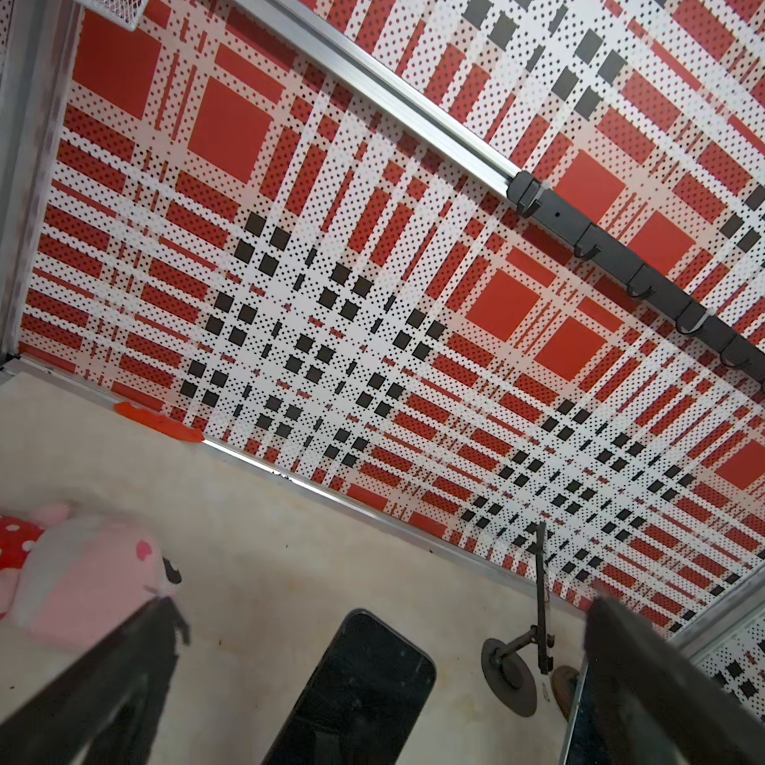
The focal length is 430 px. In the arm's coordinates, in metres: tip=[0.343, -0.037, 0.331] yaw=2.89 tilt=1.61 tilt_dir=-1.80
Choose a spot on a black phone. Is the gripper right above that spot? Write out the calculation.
Black phone: pixel (365, 694)
Spot straight below the gripper: below the picture
Offset right in the picture ≈ 0.095 m
Offset up in the picture ≈ 0.110 m
Picture right, in the arm's axes = (cos(yaw), sin(yaw)) = (cos(2.89), sin(2.89)) = (-0.969, 0.249)
Picture up, in the arm's axes = (-sin(yaw), cos(yaw)) = (-0.249, -0.969)
Move = offset right × picture right + offset up × picture up = 0.095 × (-0.969, 0.249) + 0.110 × (-0.249, -0.969) = (-0.119, -0.083) m
New position = tip + move = (0.343, -0.037) + (-0.119, -0.083) = (0.224, -0.120) m
Distance to move = √((-0.119)² + (-0.083)²) = 0.145 m
Lined up (within 0.02 m)? 0.145 ≥ 0.02, so no
